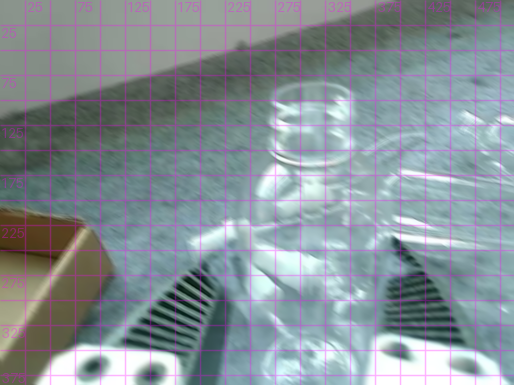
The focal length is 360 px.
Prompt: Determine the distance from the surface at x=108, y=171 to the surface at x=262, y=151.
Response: 130 millimeters.

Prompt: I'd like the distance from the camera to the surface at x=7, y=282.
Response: 229 millimeters.

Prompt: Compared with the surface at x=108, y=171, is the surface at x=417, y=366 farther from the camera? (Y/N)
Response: N.

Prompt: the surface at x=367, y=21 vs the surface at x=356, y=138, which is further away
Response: The surface at x=367, y=21.

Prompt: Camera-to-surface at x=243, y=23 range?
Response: 435 millimeters.

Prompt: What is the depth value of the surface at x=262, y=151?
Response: 304 millimeters.

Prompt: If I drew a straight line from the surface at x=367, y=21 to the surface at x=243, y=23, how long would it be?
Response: 162 millimeters.

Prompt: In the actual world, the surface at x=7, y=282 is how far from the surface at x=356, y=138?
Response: 271 millimeters.

